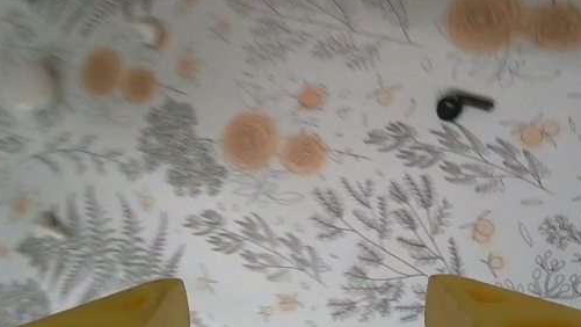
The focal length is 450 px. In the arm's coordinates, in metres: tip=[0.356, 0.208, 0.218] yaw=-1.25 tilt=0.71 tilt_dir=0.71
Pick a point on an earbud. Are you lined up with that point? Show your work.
Earbud: at (460, 104)
Going straight down, the gripper lands at: (405, 245)
Offset right in the image ≈ 0.039 m
Offset up in the image ≈ 0.083 m
Image right, in the arm's axes = (cos(yaw), sin(yaw)) = (cos(-1.25), sin(-1.25)) = (0.315, -0.949)
Image up, in the arm's axes = (-sin(yaw), cos(yaw)) = (0.949, 0.315)
Move = offset right × image right + offset up × image up = 0.039 × (0.315, -0.949) + 0.083 × (0.949, 0.315) = (0.091, -0.011) m
Goal = tip + move = (0.356, 0.208) + (0.091, -0.011) = (0.447, 0.197) m
Distance to move = √(0.091² + (-0.011)²) = 0.092 m
Lined up (within 0.02 m)? 0.092 ≥ 0.02, so no
